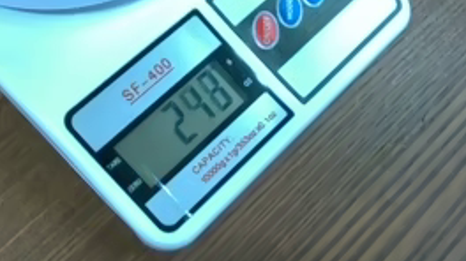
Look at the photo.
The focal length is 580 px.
The estimated depth of the scale from the camera is 233 mm.
A grasp on the display requires a jaw opening of about 21 mm.
In the real world, the longest dimension of the display is about 51 mm.
The photo places the display at a depth of 210 mm.
